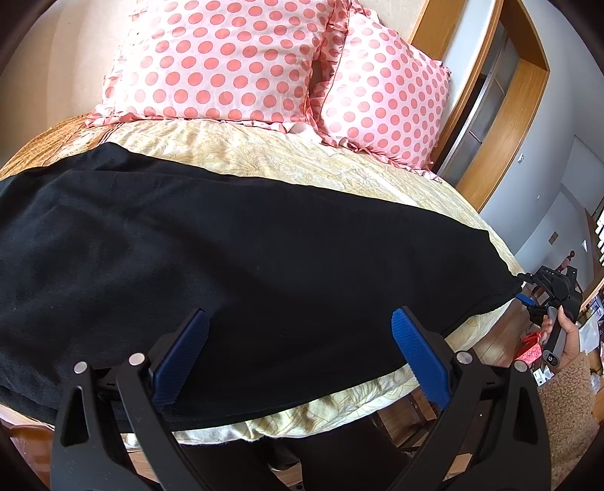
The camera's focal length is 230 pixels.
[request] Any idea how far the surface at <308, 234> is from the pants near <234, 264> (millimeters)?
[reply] ~68 millimeters
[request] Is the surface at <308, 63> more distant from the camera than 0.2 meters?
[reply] yes
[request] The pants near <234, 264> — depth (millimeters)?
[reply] ~151 millimeters
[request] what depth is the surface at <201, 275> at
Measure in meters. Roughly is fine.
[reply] ~0.13 meters
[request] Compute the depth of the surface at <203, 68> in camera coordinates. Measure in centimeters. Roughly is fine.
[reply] ~31 centimeters
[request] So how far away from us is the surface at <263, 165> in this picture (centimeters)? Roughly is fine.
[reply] ~30 centimeters
